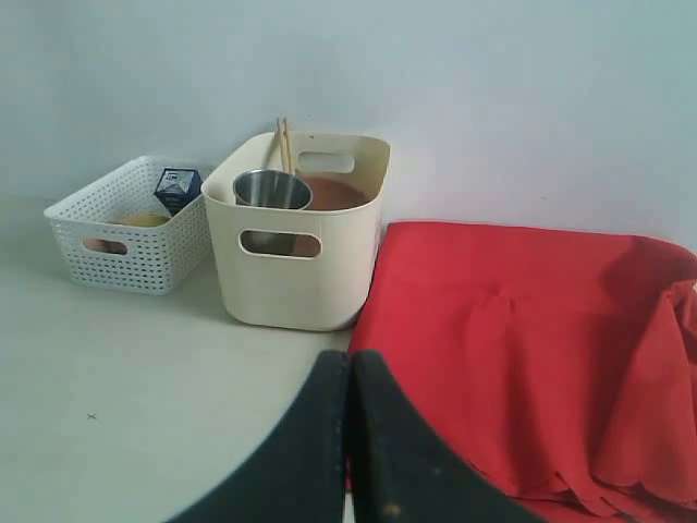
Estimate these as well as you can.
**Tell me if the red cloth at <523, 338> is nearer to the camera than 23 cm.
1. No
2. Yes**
1. No

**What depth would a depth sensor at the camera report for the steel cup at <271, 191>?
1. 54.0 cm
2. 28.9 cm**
1. 54.0 cm

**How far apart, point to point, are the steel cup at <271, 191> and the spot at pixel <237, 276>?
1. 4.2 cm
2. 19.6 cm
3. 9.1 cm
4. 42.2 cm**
3. 9.1 cm

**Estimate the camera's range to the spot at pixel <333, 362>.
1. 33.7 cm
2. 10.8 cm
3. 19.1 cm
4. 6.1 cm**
2. 10.8 cm

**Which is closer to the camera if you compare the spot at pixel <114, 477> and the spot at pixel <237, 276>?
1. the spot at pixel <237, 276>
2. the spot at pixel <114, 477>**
2. the spot at pixel <114, 477>

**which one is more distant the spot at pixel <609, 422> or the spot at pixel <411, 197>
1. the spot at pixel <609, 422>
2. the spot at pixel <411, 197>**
2. the spot at pixel <411, 197>

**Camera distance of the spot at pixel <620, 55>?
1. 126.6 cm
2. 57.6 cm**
2. 57.6 cm

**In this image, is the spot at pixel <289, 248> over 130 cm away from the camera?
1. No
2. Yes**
1. No

